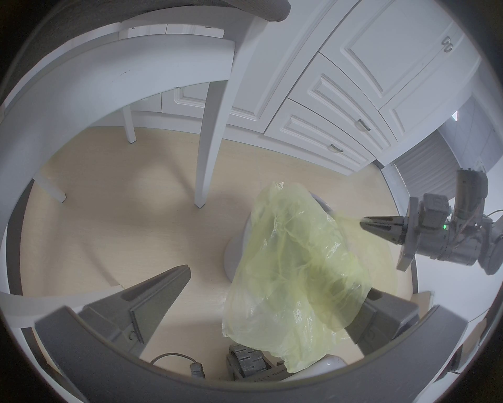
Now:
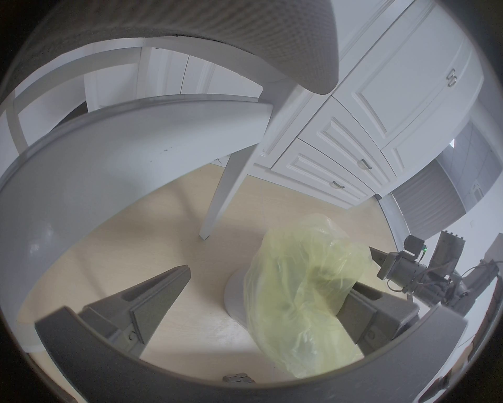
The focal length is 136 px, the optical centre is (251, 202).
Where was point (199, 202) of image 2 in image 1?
[193, 172]
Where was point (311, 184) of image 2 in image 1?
[308, 149]
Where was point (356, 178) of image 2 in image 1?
[355, 140]
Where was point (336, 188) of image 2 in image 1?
[334, 152]
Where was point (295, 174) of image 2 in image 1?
[290, 138]
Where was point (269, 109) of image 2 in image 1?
[231, 45]
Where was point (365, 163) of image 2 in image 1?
[363, 124]
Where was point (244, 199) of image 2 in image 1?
[239, 166]
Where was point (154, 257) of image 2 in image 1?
[152, 230]
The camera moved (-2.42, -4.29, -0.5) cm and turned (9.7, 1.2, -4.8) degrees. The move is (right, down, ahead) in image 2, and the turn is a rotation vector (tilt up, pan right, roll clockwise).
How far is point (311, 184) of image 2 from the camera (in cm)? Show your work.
In image 1: (308, 149)
Lens distortion: too large to triangulate
Depth ≈ 67.2 cm
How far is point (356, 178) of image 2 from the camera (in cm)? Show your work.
In image 1: (355, 140)
Lens distortion: too large to triangulate
Depth ≈ 62.2 cm
